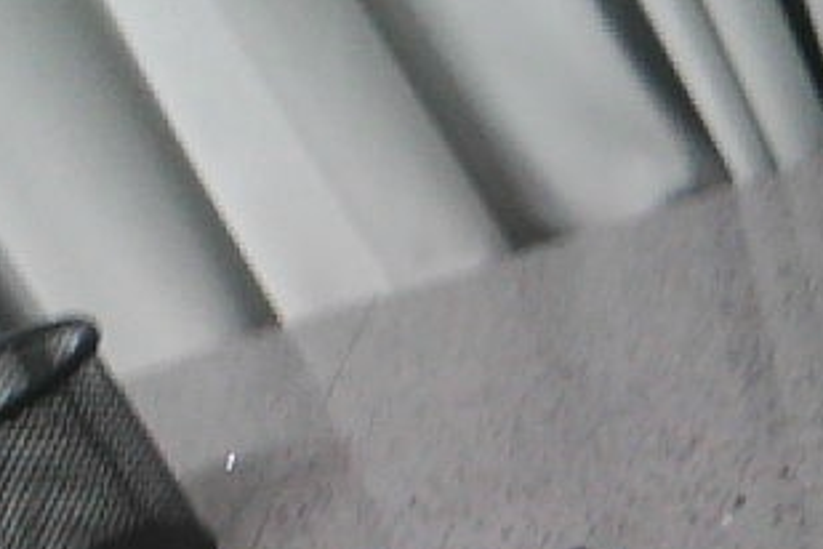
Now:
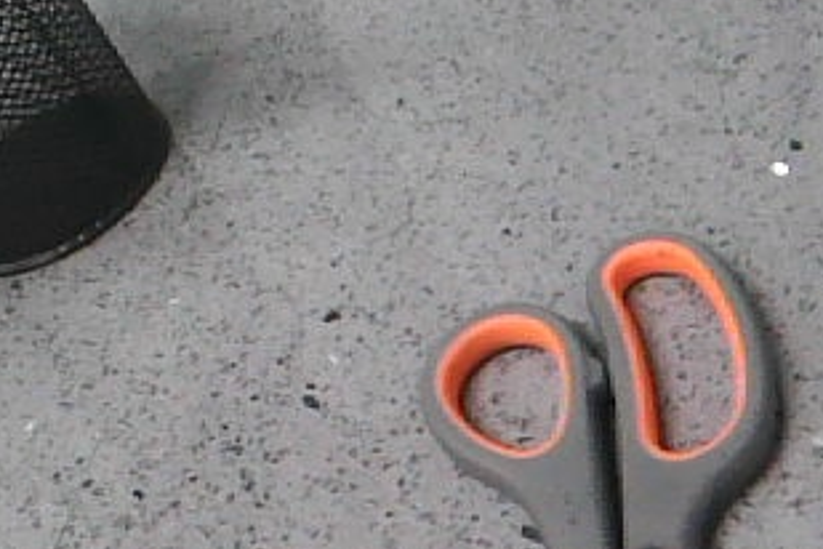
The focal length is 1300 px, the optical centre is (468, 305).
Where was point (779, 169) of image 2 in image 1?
[727, 519]
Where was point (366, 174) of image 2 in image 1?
out of view
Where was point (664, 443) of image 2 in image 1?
out of view
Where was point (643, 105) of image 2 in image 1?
[615, 483]
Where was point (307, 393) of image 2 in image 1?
out of view
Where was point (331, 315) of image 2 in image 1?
out of view
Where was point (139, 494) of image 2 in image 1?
out of view
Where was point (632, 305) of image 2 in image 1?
out of view
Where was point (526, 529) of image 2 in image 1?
out of view
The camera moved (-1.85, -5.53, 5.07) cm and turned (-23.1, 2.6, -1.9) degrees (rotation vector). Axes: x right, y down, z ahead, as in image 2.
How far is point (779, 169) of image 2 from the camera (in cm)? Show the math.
Match in image 1: (727, 519)
Lens distortion: small
Without the rotation = (727, 519) rotated by (23.1, -2.6, 1.9) degrees = (670, -5)
Shift in y = -5 - 169 = -174 px
Pixels from centre = -5 - 305 = -310 px
Depth = (focal length * move down - pixels from centre * move ahead) / shift = (1300 * (-5.53) - (-310) * 5.07) / (-174) = (-7189 - (-1571.7)) / (-174) = -5617.3 / (-174) = 32.3 cm
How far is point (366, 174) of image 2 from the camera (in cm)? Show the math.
Match in image 1: out of view, so can't triangulate
Estimated depth ~ 37.7 cm
